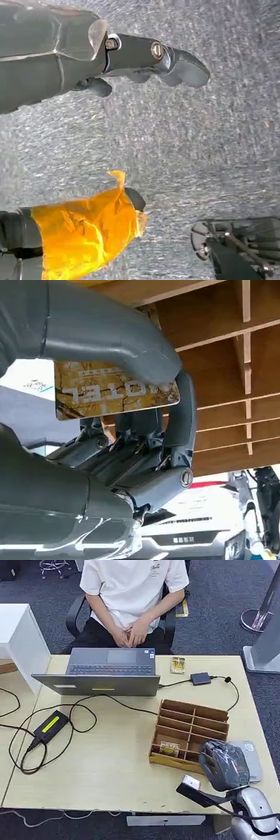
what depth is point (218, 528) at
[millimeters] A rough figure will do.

Roughly 6774 millimetres

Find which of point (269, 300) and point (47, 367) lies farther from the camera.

Point (47, 367)

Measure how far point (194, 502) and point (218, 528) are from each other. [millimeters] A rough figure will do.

Roughly 957 millimetres

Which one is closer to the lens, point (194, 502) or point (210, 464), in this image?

Point (210, 464)

